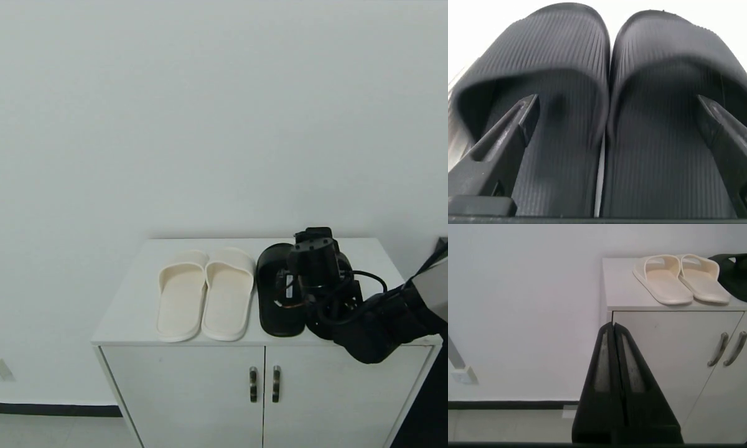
Euclidean distance the surface at 557,92 to the surface at 665,134: 3.3 in.
foreground pick, the surface at 729,40 vs the surface at 613,201: The surface at 613,201.
the surface at 689,127 range from camera: 5.6 in.
the surface at 624,139 depth (from camera): 5.6 in.
Euclidean the surface at 729,40–the surface at 689,127: 3.3 in.
the surface at 665,134 distance from lens: 5.6 in.
depth reading for the surface at 557,92: 5.9 in.
